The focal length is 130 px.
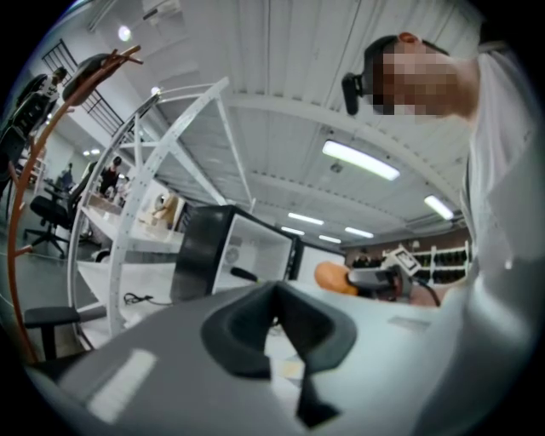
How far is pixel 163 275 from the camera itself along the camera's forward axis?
2.686 feet

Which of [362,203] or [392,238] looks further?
[392,238]

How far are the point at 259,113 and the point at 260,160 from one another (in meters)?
1.074

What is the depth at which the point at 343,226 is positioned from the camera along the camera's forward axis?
4.602m

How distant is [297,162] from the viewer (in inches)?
91.84

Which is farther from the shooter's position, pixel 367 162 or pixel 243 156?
pixel 243 156

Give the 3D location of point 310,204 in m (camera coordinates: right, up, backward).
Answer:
(1.140, 0.428, -3.926)

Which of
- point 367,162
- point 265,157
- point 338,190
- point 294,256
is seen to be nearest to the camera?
point 294,256

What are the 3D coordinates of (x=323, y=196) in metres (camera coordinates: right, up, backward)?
(1.232, 0.556, -3.078)

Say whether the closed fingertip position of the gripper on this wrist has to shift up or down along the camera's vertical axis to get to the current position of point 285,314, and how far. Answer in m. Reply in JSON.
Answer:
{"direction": "down", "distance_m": 0.025}

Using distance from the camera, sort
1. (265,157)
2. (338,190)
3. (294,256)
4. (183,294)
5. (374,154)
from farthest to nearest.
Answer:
1. (338,190)
2. (265,157)
3. (374,154)
4. (294,256)
5. (183,294)

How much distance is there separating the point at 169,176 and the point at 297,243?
0.980 m

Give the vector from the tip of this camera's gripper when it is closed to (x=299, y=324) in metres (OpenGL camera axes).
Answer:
(0.010, -0.021, 0.037)

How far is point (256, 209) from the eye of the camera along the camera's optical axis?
17.085ft

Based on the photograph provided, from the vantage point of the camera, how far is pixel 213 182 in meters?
1.720

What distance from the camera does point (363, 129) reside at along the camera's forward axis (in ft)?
3.896

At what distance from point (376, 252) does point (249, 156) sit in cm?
560.5

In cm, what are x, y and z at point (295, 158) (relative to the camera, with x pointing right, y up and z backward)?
(39.4, 112.0, -226.3)

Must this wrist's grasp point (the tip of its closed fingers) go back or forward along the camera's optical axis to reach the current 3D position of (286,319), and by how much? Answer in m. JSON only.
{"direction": "back", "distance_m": 0.022}

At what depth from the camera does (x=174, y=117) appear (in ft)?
2.213

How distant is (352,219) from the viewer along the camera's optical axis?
4.046 m

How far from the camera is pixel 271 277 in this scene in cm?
63.0

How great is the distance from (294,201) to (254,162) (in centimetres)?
185.8

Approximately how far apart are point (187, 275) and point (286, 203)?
410.2 cm

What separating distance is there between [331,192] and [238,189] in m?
2.341

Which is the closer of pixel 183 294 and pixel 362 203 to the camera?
pixel 183 294

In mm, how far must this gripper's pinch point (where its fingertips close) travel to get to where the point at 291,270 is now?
535
